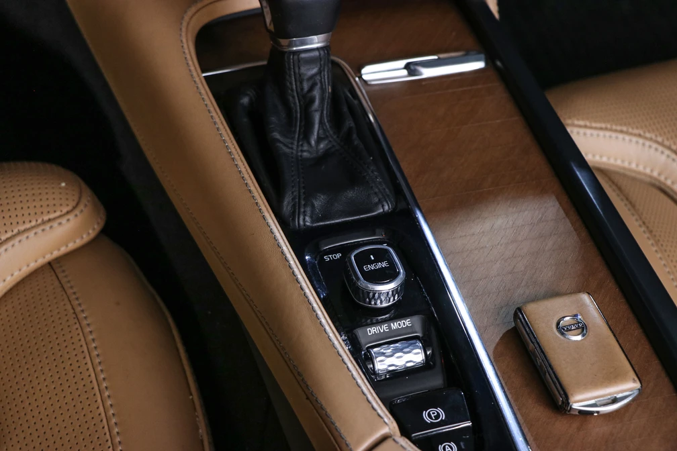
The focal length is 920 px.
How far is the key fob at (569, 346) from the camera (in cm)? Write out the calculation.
Edge pixels: (546, 298), (609, 412)
Real size: about 7.5 cm
Size in pixels = sqrt((609 - 546)^2 + (412 - 298)^2) = 130 px
Depth = focal length * real size / size in pixels = 920 * 7.5 / 130 = 53.1 cm
